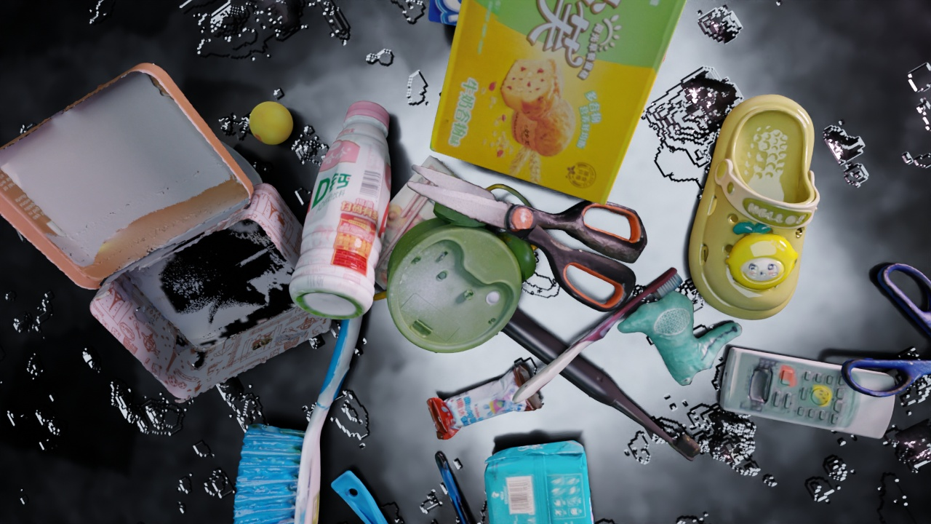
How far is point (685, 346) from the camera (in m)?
0.57
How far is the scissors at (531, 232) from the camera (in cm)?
55.0
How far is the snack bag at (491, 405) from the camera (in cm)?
62.2
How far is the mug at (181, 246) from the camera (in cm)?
63.6
